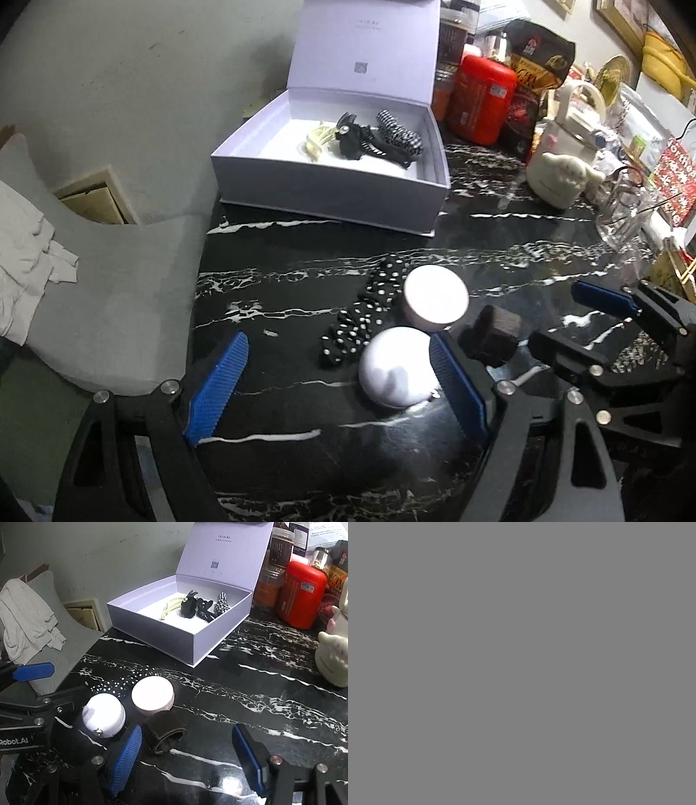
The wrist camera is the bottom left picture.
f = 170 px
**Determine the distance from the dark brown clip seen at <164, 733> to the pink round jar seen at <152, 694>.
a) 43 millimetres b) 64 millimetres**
b

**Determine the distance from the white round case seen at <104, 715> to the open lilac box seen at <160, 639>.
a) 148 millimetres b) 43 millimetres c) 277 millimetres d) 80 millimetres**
a

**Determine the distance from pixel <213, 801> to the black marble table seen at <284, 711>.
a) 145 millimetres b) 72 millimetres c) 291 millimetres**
a

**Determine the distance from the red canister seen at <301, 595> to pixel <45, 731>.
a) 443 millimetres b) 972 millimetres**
a

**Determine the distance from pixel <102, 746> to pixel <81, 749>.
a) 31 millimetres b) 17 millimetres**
a

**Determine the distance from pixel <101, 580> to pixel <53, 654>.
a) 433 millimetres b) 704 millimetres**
a

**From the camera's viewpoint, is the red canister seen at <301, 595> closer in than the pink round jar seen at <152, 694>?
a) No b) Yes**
a

